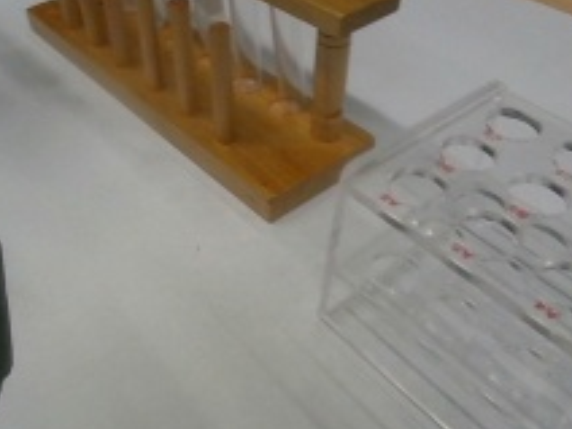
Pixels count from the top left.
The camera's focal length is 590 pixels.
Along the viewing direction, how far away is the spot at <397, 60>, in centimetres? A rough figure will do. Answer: about 36 centimetres
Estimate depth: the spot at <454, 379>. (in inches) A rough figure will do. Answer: about 8 inches
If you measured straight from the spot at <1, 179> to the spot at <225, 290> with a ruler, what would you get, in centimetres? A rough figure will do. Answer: about 13 centimetres
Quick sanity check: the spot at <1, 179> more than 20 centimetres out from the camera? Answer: yep
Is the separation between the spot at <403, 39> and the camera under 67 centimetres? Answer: yep
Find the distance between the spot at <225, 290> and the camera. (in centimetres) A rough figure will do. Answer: about 23 centimetres
